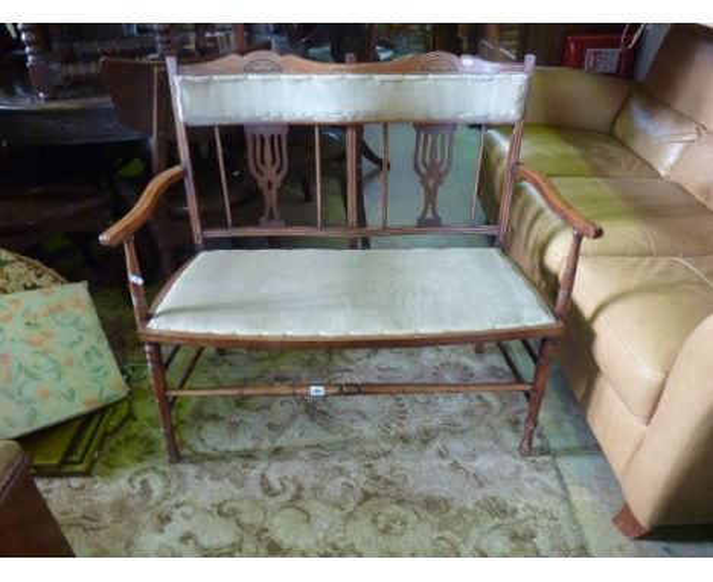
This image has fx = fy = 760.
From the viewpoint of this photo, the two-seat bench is 1.8 metres away.
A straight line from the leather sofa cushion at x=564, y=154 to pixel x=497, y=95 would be 0.7 metres long.
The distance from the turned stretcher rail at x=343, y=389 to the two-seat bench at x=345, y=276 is 0.3 metres.
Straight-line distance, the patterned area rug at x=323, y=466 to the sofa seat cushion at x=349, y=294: 0.4 metres.
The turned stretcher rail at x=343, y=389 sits 1.7 metres from the camera.
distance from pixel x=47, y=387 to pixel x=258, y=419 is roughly 0.5 metres
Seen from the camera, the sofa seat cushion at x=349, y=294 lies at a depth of 1.7 metres.
